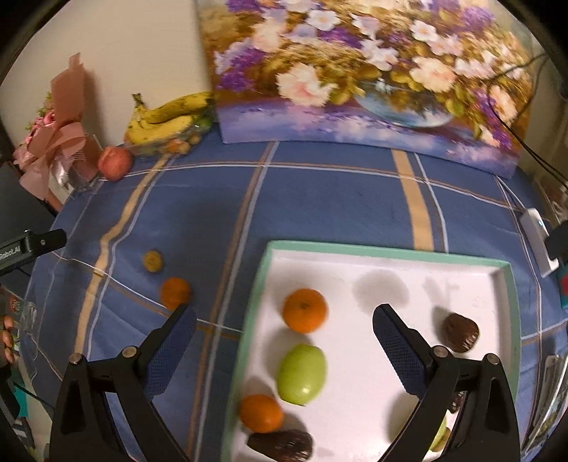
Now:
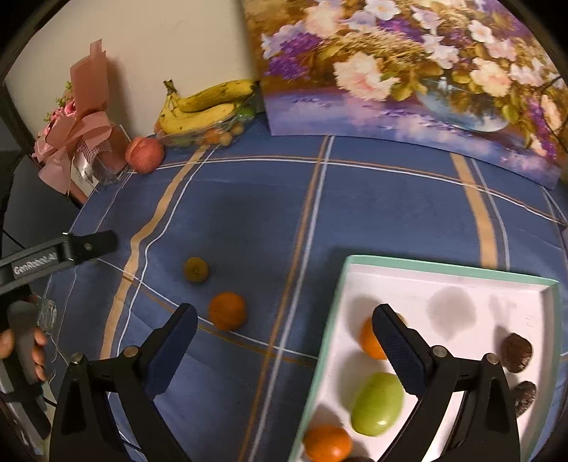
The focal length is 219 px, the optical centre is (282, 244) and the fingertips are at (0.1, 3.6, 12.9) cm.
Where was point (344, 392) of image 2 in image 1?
[271, 364]
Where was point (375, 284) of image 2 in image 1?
[300, 267]
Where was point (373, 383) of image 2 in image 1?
[293, 353]
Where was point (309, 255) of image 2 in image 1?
[244, 245]
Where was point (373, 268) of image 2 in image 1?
[297, 253]
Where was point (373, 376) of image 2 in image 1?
[293, 347]
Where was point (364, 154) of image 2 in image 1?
[304, 156]
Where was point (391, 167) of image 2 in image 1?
[328, 166]
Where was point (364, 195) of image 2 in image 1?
[296, 192]
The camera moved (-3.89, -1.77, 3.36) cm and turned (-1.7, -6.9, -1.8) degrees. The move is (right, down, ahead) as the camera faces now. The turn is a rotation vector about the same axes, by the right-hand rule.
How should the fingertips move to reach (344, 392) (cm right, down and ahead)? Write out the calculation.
Match in image 1: (271, 364)
Lens distortion: too large to triangulate
Depth by eye ≈ 14.2 cm
Right of the camera ≈ 5.0 cm
Down from the camera ≈ 12.1 cm
From the fingertips = (right, down, depth) − fingertips = (5.0, 12.1, 14.2) − (0.1, 3.6, 12.9) = (4.9, 8.5, 1.3) cm
Between the fingers? no
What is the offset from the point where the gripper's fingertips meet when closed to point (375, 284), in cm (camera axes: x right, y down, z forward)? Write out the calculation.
Match in image 1: (300, 267)
Lens distortion: too large to triangulate
Depth by eye ≈ 18.0 cm
Right of the camera ≈ 8.3 cm
Down from the camera ≈ 3.6 cm
From the fingertips = (right, down, depth) − fingertips = (8.3, 3.6, 18.0) − (0.1, 3.6, 12.9) = (8.2, 0.0, 5.1) cm
Between the fingers? no
